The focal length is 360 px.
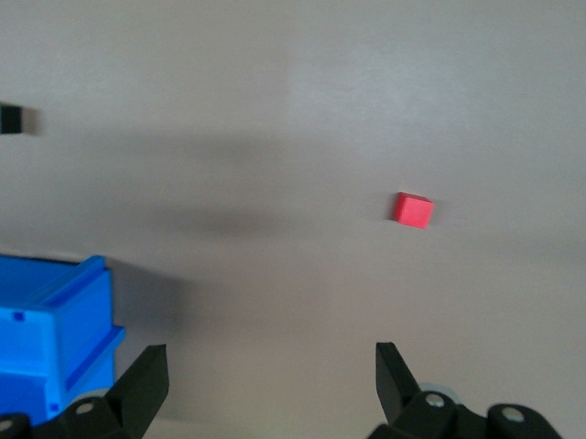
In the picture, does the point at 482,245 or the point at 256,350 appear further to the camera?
the point at 256,350

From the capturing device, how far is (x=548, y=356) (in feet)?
1.715

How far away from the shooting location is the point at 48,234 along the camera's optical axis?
50.4 centimetres

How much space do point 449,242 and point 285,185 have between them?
236 mm

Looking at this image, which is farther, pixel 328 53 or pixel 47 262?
pixel 47 262

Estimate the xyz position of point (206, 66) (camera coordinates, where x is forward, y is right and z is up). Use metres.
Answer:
(0.432, -0.109, 0.190)

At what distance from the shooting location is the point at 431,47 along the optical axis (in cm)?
41.4

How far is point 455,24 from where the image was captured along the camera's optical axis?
0.406m

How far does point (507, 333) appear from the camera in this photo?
51.5cm

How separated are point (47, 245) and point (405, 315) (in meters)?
0.530

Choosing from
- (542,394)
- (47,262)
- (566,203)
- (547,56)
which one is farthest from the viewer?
(542,394)

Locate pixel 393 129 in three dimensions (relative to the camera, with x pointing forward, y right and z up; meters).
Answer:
(0.443, 0.123, 0.115)

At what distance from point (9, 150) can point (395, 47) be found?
1.698 ft

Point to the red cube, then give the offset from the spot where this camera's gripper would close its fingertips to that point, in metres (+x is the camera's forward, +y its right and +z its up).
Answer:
(413,210), offset (0.278, 0.158, 0.072)

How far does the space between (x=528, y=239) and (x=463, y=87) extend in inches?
8.77

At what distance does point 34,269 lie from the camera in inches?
18.54

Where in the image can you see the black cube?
[11, 120]

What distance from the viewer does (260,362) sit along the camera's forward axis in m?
0.549

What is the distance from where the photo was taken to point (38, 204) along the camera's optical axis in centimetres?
49.3
